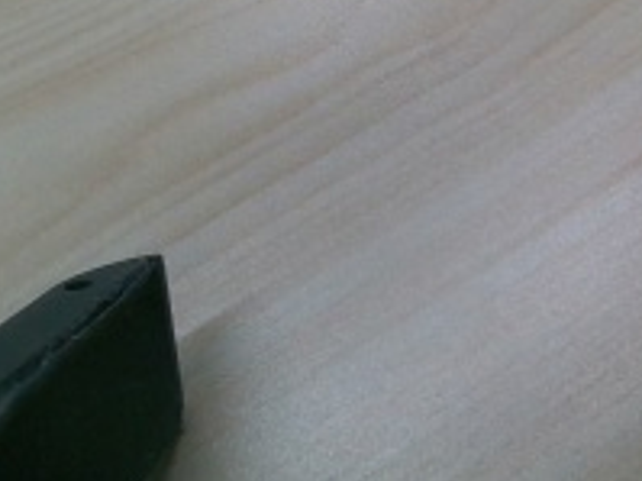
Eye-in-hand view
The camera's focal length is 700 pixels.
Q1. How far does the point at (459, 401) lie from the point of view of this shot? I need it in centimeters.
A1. About 9.9 centimeters.

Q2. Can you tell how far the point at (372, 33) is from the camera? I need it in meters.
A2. Around 0.131 meters.

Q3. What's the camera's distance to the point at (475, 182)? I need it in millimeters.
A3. Maybe 114 millimeters.

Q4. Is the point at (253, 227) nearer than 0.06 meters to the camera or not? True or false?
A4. False.

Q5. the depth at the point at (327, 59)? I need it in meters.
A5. It's 0.129 meters away.

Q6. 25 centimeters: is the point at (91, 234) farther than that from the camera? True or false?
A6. False.

